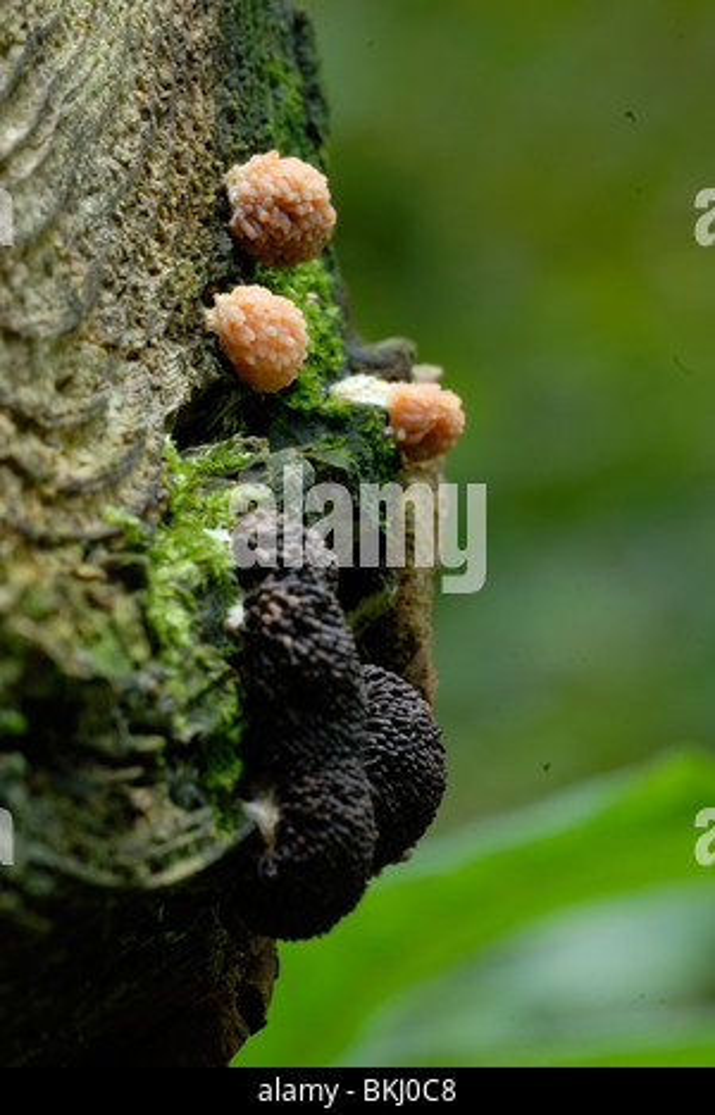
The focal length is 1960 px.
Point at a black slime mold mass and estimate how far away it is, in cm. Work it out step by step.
Location: (320, 742)
Opposite edges: (291, 522), (339, 918)
Size in pixels = sqrt((339 - 291)^2 + (918 - 522)^2) = 399 px
Actual size: about 1.8 cm
Distance from the camera = focal length * actual size / size in pixels = 1960 * 1.8 / 399 = 8.8 cm
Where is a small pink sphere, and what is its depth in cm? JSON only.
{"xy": [260, 337], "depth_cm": 10.3}
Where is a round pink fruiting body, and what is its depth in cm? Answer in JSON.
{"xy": [280, 208], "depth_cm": 10.7}
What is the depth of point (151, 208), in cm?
10.0
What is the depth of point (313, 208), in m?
0.108
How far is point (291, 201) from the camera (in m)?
0.107
